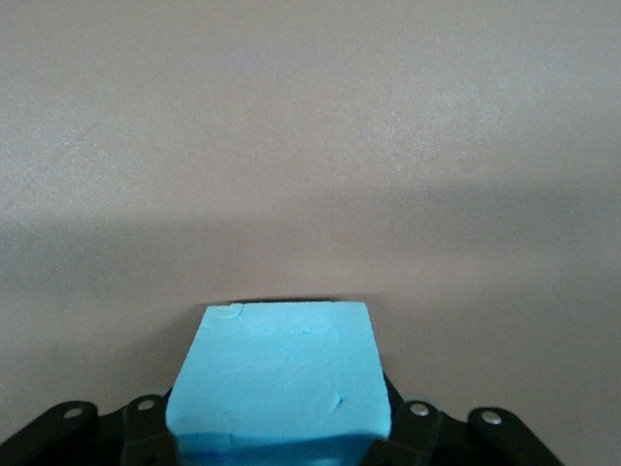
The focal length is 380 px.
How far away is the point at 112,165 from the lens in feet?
0.475

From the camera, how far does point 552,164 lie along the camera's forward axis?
16.0 centimetres

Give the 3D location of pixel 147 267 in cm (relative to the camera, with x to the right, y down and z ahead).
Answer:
(-6.7, 1.2, 15.0)

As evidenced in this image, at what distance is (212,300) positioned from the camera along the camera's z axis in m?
0.154

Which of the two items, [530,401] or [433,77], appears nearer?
[433,77]

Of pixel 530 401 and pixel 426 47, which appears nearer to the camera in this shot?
pixel 426 47

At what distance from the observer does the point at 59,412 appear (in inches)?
4.17

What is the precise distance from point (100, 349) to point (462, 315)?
0.504ft

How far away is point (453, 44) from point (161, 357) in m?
0.175

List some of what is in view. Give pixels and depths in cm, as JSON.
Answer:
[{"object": "light blue block", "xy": [282, 380], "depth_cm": 11.0}]

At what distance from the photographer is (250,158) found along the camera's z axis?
0.149 metres

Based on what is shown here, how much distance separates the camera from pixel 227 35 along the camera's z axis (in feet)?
0.467

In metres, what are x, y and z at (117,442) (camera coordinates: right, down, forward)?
(-0.054, 0.056, 0.102)

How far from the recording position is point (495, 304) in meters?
0.165

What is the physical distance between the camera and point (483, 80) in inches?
6.01

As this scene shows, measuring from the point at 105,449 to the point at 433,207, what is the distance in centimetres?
14.0

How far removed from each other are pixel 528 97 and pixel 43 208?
20.0cm
